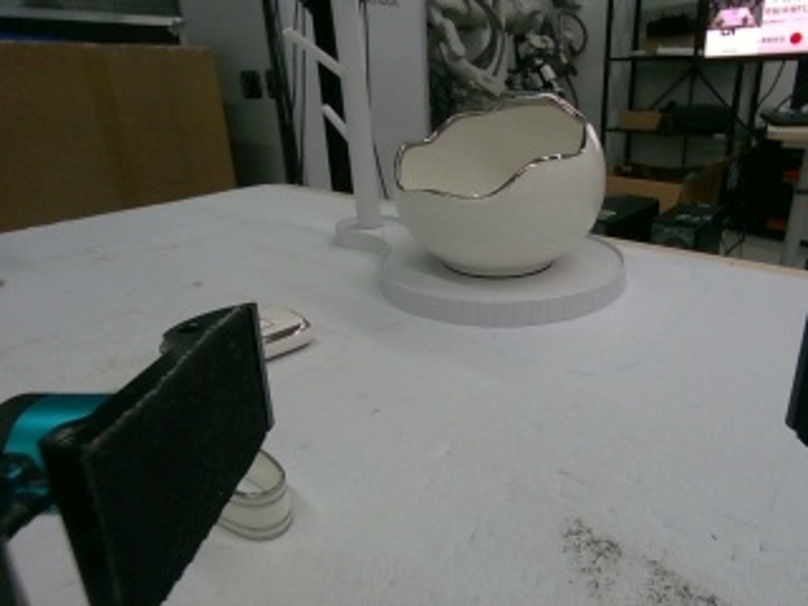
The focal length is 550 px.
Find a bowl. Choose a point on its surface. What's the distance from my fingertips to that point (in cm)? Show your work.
Where the fingertips would meet: at (512, 334), depth: about 11.2 cm
Bowl: at (508, 157), depth: about 39.1 cm
Ahead = object depth - fingertip depth = 39.1 - 11.2 = 27.9 cm
Right of the fingertips: about 1.9 cm
Down from the fingertips: about -10.9 cm
Straight-line distance = sqrt(ahead^2 + right^2 + down^2) = sqrt(27.9^2 + 1.9^2 + (-10.9)^2) = 30.0 cm
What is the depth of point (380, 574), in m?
0.158
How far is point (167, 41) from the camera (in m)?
2.116
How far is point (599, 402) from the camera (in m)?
0.236
